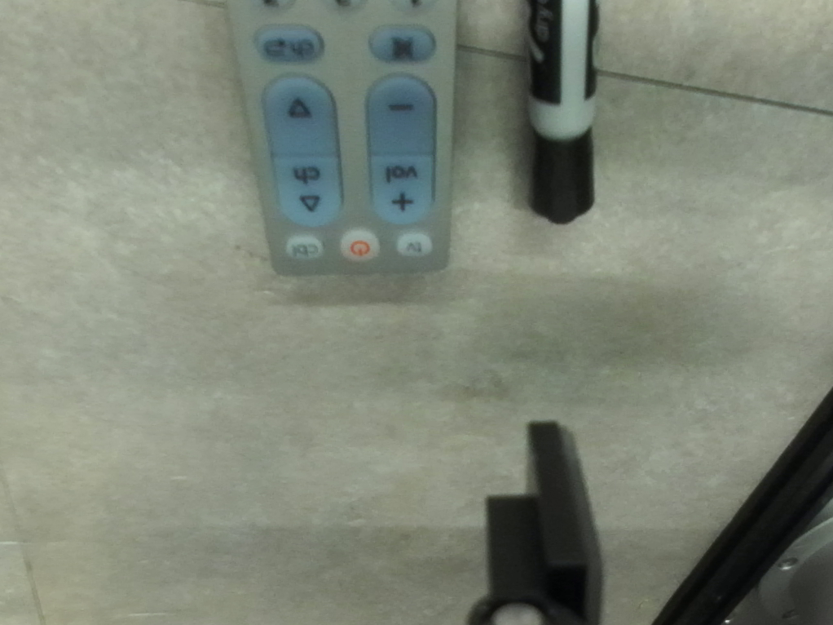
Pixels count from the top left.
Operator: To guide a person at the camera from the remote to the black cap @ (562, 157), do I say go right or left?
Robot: right
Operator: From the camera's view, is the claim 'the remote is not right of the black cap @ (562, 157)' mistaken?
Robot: no
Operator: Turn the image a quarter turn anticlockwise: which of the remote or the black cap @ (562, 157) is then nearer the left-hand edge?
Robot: the remote
